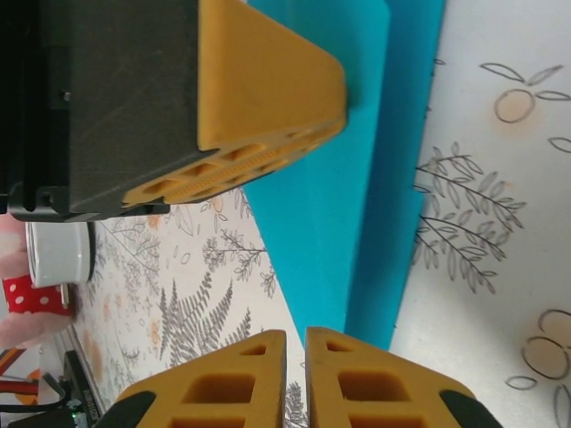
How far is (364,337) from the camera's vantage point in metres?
0.120

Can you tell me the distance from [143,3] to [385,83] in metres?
0.066

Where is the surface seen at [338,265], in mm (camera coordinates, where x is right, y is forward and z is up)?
(16, 120, -16)

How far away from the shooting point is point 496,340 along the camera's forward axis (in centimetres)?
9.6

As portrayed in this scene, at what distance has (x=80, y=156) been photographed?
8.7 centimetres

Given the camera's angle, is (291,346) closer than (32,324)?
Yes

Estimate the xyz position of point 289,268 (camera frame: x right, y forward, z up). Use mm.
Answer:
(2, 146, -20)

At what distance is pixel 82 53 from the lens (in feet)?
0.281

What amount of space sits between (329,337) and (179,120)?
0.056 meters

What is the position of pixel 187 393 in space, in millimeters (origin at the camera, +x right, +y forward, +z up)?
(-16, 67, -30)

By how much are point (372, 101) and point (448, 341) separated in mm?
70

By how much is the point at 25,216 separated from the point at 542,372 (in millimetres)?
130

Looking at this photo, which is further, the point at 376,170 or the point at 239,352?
the point at 376,170

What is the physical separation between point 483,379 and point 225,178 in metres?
0.088

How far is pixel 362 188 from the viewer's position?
11.3 centimetres

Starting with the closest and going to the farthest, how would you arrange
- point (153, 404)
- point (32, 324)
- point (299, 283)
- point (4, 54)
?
point (153, 404) → point (4, 54) → point (299, 283) → point (32, 324)

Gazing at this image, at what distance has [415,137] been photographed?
112 mm

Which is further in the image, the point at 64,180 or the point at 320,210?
the point at 320,210

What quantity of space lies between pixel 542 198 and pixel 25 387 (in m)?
0.804

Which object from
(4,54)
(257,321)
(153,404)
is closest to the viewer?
(153,404)

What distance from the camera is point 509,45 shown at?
0.092m

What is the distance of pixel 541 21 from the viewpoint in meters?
0.087

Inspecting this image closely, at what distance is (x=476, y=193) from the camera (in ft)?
0.325
